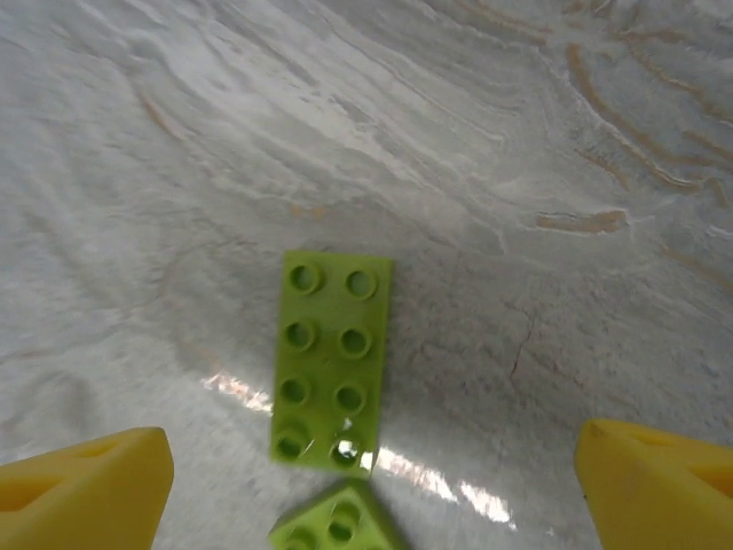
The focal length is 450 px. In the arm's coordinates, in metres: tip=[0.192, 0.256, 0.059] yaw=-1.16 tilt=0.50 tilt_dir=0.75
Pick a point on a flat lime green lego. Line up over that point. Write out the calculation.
Flat lime green lego: pixel (332, 358)
Going straight down, the gripper lands at: (397, 396)
Error right in the image ≈ -0.017 m
Error up in the image ≈ 0.013 m
Image right, in the arm's axes = (cos(yaw), sin(yaw)) = (cos(-1.16), sin(-1.16)) = (0.399, -0.917)
Image up, in the arm's axes = (-sin(yaw), cos(yaw)) = (0.917, 0.399)
Move = error right × image right + error up × image up = -0.017 × (0.399, -0.917) + 0.013 × (0.917, 0.399) = (0.005, 0.021) m
Goal = tip + move = (0.192, 0.256) + (0.005, 0.021) = (0.197, 0.277) m
Distance to move = √(0.005² + 0.021²) = 0.022 m
Lined up to begin with (within 0.02 m)? 0.022 ≥ 0.02, so no
